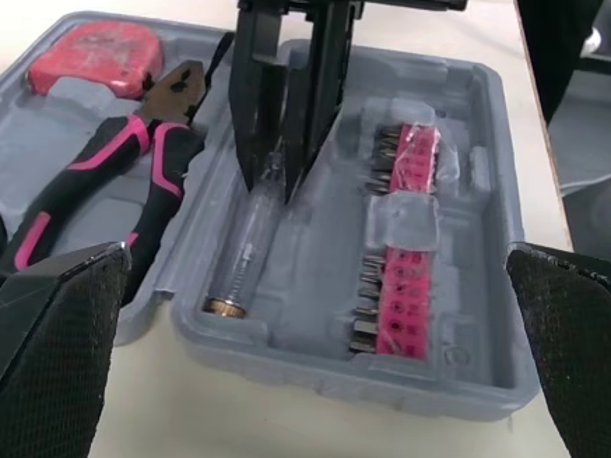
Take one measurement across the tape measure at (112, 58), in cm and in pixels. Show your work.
Real span ~ 6.4 cm
Opposite edges: (39, 56), (163, 61)
Apparent span = sqrt((163 - 39)**2 + (61 - 56)**2) = 124 px
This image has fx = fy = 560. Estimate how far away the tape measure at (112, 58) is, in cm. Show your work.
Depth = focal length * real span / apparent span = 560 * 6.4 / 124 = 28.9 cm
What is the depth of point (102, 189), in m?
0.23
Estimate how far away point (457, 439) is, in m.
0.17
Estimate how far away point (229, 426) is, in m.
0.17
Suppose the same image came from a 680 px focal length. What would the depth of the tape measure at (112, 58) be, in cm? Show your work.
Depth = focal length * real span / apparent span = 680 * 6.4 / 124 = 35.1 cm
